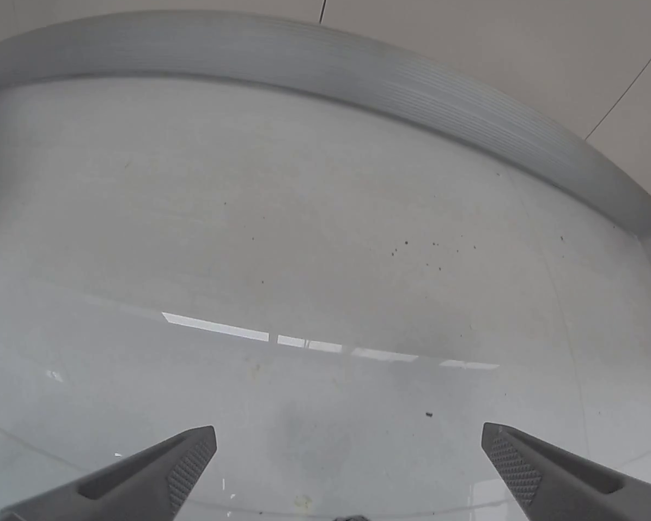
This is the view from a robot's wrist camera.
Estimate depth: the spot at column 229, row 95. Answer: 13.7 in.
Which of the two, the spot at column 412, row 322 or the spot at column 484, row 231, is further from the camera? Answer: The spot at column 484, row 231.
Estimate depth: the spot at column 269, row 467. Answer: 5.3 in.
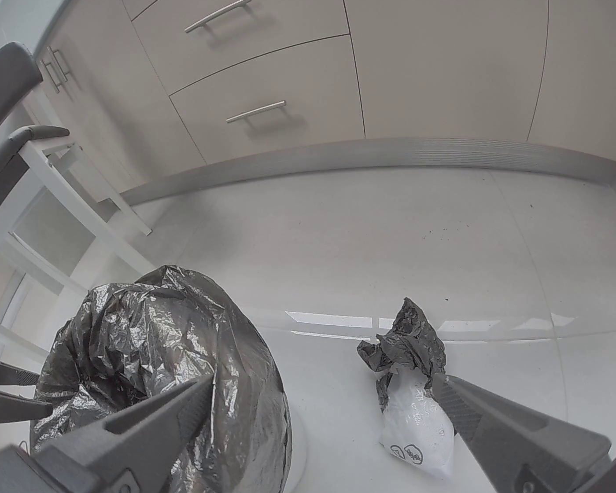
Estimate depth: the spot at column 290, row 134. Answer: 20.6 in.
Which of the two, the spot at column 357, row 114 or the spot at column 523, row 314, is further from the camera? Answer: The spot at column 357, row 114.
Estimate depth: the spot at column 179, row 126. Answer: 21.6 in.
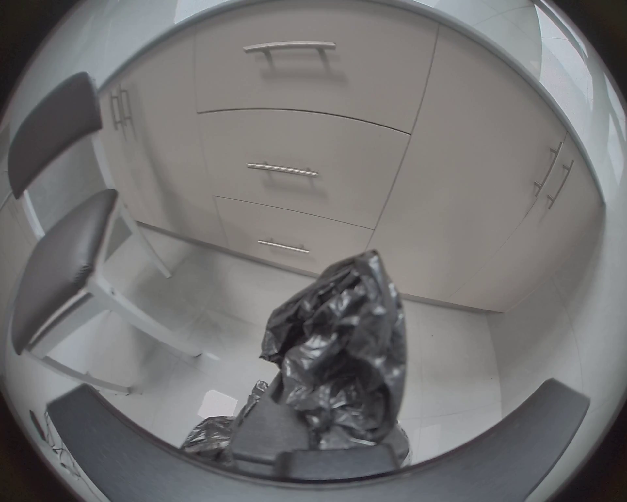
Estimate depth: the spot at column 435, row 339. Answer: 21.1 in.
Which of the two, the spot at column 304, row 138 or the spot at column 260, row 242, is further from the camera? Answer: The spot at column 260, row 242.
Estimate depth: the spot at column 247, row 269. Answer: 26.8 in.
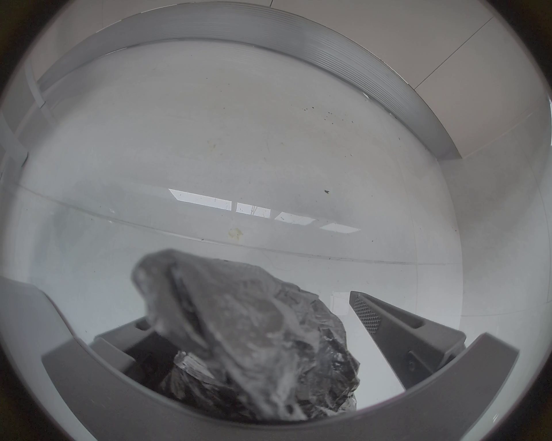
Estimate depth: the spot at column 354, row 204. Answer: 6.2 in.
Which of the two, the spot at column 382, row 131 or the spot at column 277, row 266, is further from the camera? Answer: The spot at column 382, row 131.
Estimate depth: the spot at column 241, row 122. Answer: 5.5 in.
